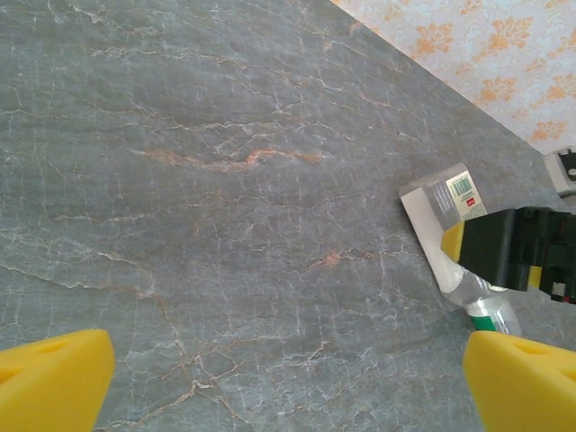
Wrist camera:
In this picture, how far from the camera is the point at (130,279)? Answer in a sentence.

It's about 22.8 cm away.

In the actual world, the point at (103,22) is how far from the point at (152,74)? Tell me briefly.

Just about 5.3 cm.

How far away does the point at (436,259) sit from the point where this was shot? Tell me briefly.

36.8 cm.

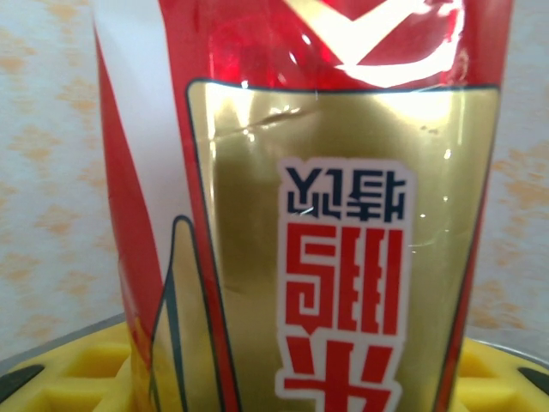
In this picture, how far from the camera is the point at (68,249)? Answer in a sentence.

It's about 55.2 cm away.

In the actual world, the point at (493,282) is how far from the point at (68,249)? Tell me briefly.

Just about 59.6 cm.

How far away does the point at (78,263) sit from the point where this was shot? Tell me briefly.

57.1 cm.

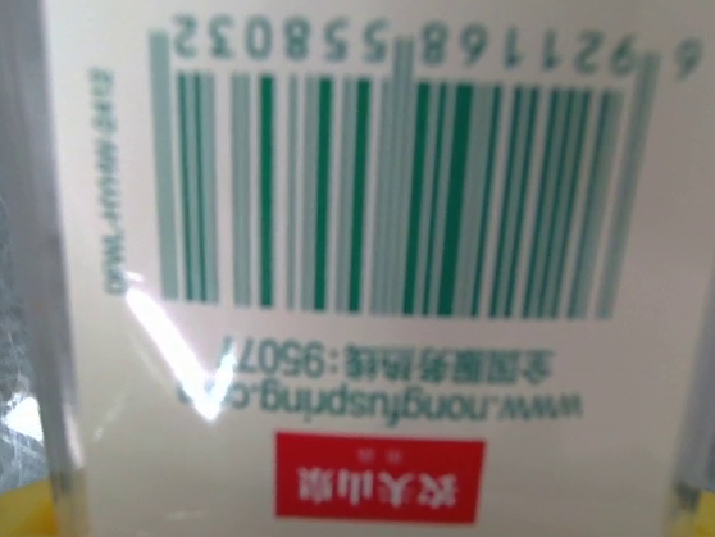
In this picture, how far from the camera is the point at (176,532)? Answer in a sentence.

It's about 3.9 cm away.

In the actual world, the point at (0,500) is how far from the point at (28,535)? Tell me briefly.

Just about 1.2 cm.

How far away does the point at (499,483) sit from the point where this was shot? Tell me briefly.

3.8 cm.

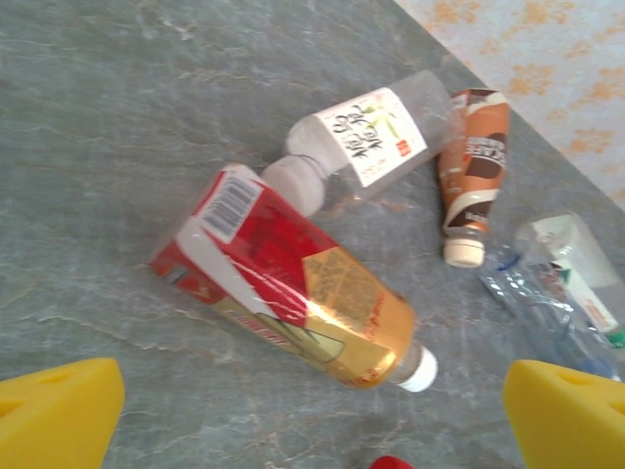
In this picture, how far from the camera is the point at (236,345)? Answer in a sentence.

It's about 22.7 cm away.

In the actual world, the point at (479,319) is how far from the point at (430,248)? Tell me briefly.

Just about 8.4 cm.

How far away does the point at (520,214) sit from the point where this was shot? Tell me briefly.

44.7 cm.

